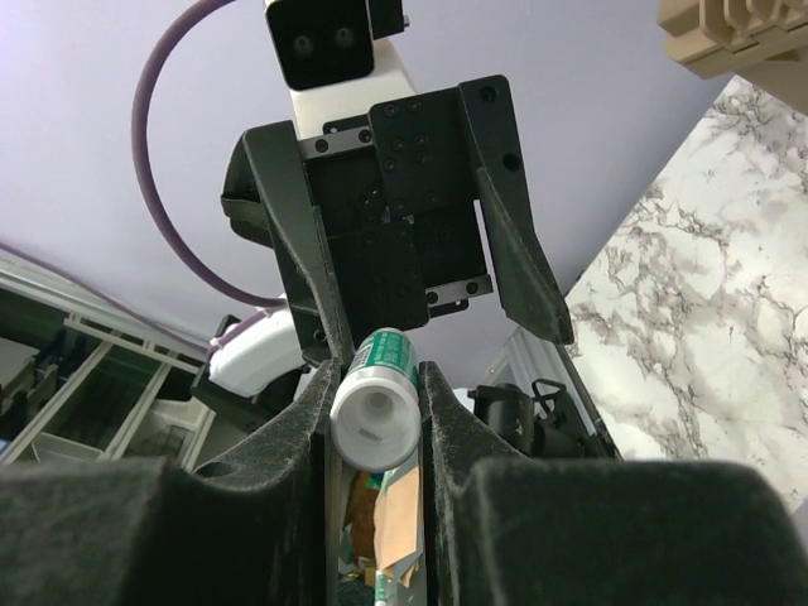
[INFO] the glue stick span across: 17 millimeters
[INFO] shallower of the teal label at x=388, y=350 and the glue stick: the glue stick
